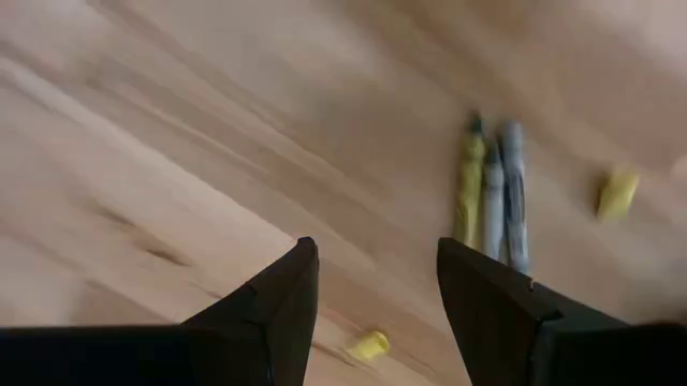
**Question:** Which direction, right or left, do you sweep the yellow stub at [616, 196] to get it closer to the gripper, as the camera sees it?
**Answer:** left

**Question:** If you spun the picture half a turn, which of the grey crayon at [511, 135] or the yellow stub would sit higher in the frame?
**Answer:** the yellow stub

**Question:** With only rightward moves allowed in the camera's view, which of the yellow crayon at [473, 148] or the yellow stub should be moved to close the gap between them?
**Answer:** the yellow crayon

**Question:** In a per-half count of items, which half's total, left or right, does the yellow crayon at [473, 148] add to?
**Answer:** right

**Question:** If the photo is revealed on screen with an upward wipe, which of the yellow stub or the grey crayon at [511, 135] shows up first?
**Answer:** the yellow stub

